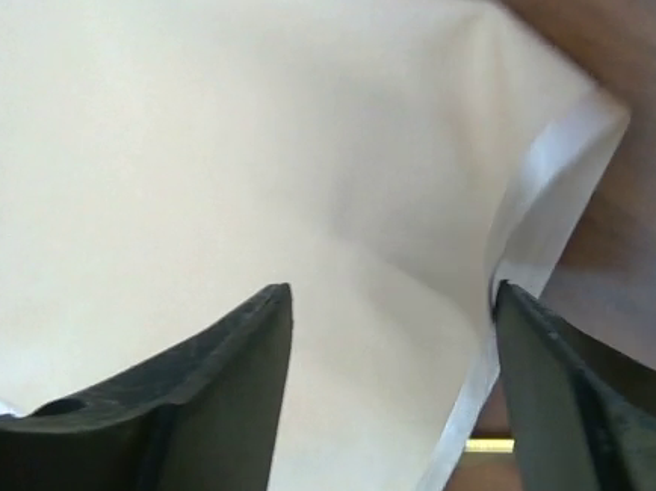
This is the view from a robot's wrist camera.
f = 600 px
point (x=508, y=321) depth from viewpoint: 14 centimeters
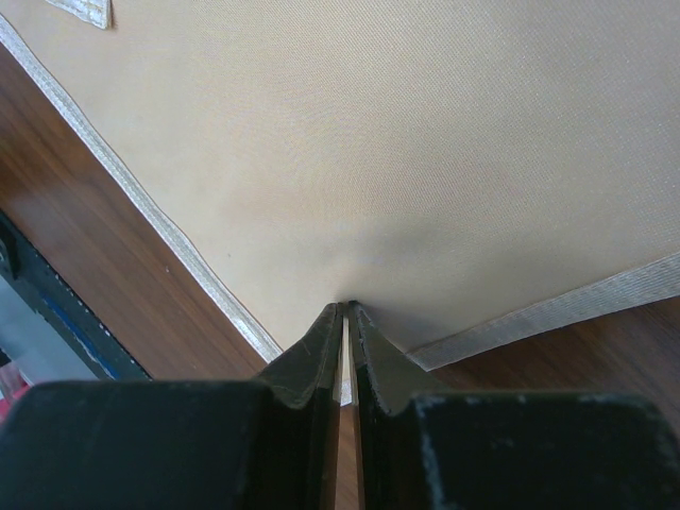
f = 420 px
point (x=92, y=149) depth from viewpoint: 20 centimeters
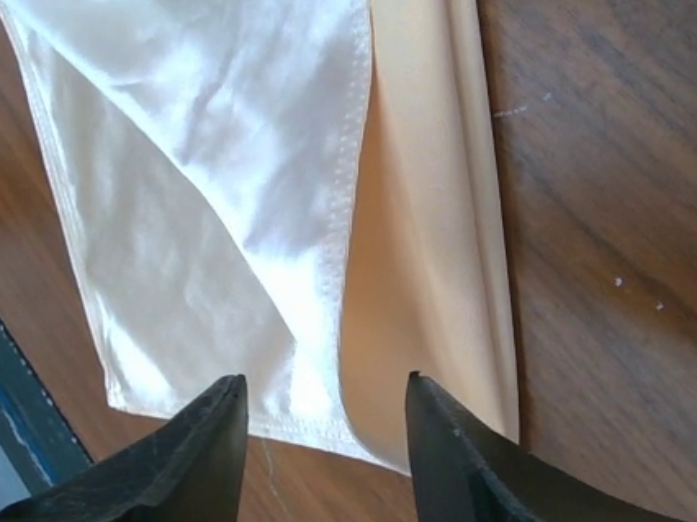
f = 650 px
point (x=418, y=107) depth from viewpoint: 19 centimeters
